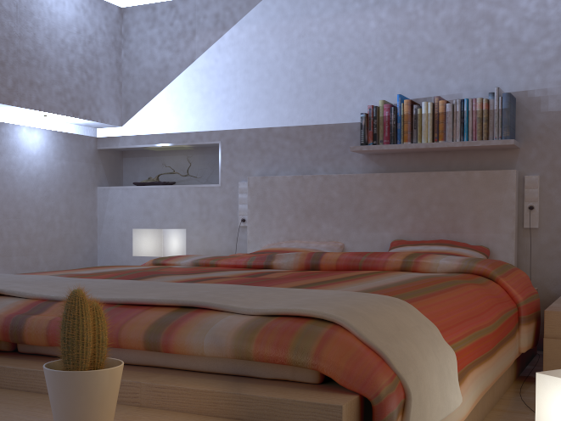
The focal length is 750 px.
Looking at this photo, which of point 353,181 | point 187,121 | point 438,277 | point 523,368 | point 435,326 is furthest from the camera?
point 187,121

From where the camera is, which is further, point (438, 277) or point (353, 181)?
point (353, 181)

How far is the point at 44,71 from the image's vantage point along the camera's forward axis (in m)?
4.67

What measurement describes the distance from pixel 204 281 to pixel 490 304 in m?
1.02

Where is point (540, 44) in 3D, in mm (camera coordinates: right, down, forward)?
(1412, -900, 4148)

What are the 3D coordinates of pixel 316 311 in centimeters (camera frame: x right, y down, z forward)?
(8, 22, 164)

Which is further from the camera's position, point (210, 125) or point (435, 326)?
point (210, 125)

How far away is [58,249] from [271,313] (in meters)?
3.68

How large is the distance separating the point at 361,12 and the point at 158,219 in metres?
1.93

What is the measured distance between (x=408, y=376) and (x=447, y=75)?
3.09 meters

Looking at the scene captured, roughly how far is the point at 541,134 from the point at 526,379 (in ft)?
4.76

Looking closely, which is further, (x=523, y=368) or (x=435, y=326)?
(x=523, y=368)

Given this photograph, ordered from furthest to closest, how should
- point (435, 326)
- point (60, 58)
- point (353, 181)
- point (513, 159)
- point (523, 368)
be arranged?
1. point (60, 58)
2. point (353, 181)
3. point (513, 159)
4. point (523, 368)
5. point (435, 326)

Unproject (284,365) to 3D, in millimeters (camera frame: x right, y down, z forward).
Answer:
(9, 328, 1581)

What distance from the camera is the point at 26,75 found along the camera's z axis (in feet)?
14.9

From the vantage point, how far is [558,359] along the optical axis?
3.17 meters

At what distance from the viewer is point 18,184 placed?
4.75 meters

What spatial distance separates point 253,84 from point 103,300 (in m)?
3.20

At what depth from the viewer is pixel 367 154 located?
4.56 metres

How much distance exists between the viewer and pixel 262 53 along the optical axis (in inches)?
192

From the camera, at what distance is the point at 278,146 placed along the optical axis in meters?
4.82

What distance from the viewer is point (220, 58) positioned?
501 cm

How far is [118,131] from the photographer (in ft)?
17.6
